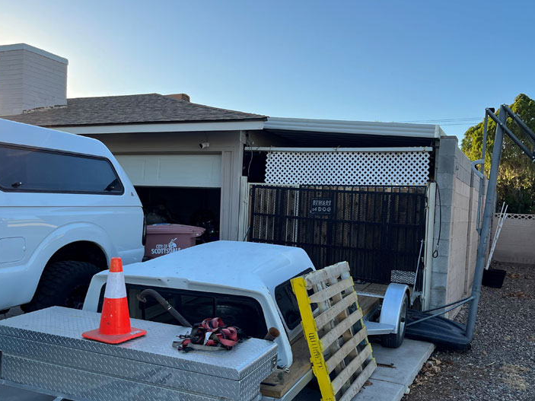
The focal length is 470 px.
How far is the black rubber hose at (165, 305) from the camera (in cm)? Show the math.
Endpoints: (137, 294), (191, 325)
True span ~ 44.1 cm
Apparent span = sqrt((191 - 137)**2 + (325 - 294)**2) = 62 px
Depth = focal length * true span / apparent span = 470 * 44.1 / 62 = 334.3 cm
